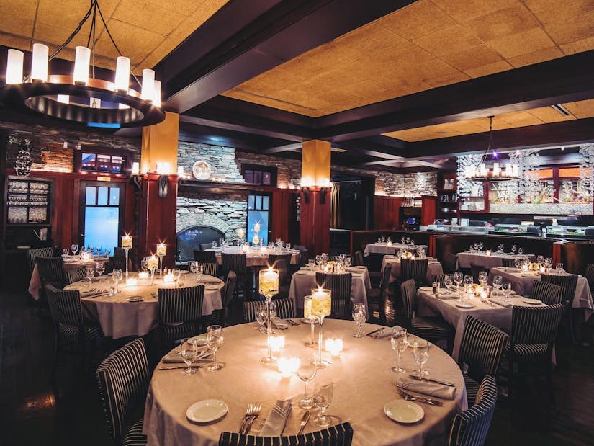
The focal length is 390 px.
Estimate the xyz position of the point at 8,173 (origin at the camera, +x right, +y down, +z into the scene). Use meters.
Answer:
(-5.78, -1.00, 8.49)

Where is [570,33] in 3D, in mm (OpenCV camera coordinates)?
(3069, -2122, 4092)

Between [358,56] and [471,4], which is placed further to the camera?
[358,56]

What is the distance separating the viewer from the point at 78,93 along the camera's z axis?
121 inches

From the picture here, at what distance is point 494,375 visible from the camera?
2369 millimetres

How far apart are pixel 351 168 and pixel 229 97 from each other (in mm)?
7056

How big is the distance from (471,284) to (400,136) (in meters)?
6.85

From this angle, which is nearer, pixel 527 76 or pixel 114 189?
pixel 527 76

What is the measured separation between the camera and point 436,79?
19.3ft

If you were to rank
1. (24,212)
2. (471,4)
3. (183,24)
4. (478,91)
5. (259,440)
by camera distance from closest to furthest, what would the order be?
(259,440), (471,4), (183,24), (478,91), (24,212)

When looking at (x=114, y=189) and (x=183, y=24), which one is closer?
(x=183, y=24)

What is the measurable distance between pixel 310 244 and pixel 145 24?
237 inches

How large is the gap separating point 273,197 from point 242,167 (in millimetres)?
1336

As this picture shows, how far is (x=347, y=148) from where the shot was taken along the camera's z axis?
1003cm

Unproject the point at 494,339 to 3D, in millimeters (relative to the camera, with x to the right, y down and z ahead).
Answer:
(1310, 772, 2453)

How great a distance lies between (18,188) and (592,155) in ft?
41.0

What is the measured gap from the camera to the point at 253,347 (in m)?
2.53

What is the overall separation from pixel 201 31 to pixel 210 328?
3617 mm

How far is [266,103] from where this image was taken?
7.64 metres

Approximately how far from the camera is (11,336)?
532 centimetres

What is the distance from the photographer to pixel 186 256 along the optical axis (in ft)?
35.9

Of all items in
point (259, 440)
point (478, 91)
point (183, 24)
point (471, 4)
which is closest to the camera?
point (259, 440)

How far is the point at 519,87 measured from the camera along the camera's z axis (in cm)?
526
